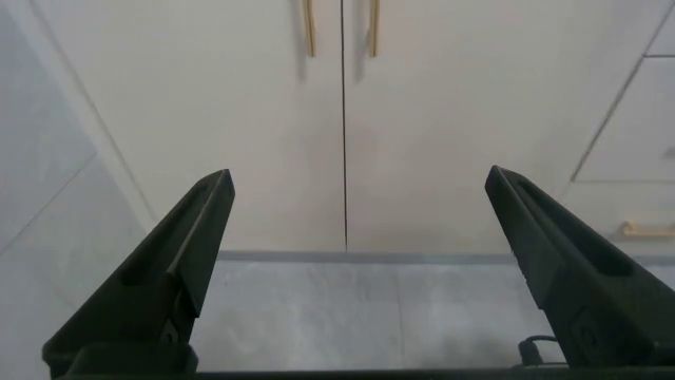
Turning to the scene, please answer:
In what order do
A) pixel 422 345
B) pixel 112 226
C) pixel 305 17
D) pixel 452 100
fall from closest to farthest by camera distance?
pixel 305 17
pixel 452 100
pixel 112 226
pixel 422 345

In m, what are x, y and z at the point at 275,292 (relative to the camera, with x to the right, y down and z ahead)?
(-0.134, 0.226, 0.780)

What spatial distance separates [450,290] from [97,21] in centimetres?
78.7

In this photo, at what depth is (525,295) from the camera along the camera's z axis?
762 mm

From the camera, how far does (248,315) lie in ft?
2.445

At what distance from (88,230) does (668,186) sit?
0.974 metres

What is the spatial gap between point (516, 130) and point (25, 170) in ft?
2.232

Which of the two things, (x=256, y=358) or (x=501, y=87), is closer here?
(x=501, y=87)

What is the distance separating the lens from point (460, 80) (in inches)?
18.54

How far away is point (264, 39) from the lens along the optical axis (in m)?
0.437

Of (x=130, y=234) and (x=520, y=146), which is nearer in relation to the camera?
(x=520, y=146)

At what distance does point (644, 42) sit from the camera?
1.422 ft

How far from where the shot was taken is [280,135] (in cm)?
53.5

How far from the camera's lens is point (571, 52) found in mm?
443

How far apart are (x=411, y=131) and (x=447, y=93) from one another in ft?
0.246

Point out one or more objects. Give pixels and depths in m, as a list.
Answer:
- double doors (342,116): 0.510 m

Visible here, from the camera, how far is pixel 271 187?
607mm

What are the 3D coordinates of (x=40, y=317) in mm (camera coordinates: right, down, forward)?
(-408, 173, 476)
